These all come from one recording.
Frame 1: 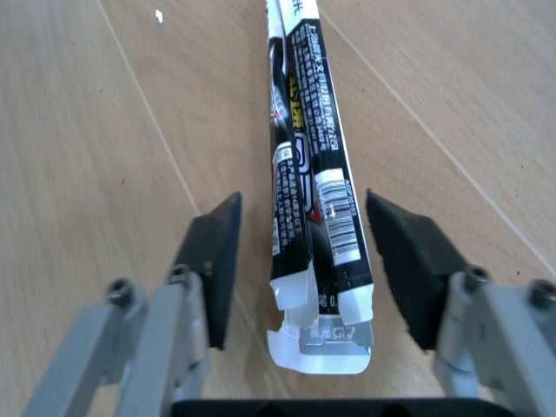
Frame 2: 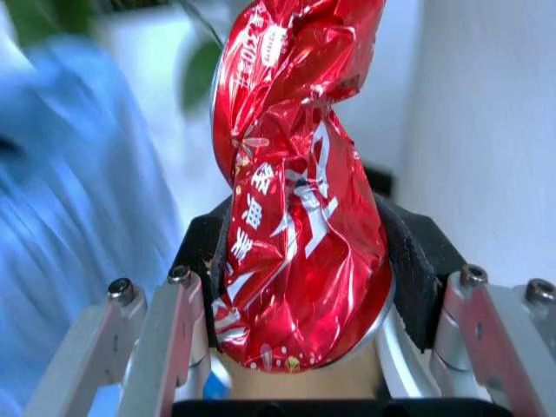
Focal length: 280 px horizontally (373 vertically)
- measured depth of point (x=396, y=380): 13.0 inches
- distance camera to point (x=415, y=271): 3.5 inches
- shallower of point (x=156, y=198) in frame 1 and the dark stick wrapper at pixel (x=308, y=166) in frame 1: the dark stick wrapper at pixel (x=308, y=166) in frame 1
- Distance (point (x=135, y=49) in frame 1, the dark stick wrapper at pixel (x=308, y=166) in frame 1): 6.7 inches
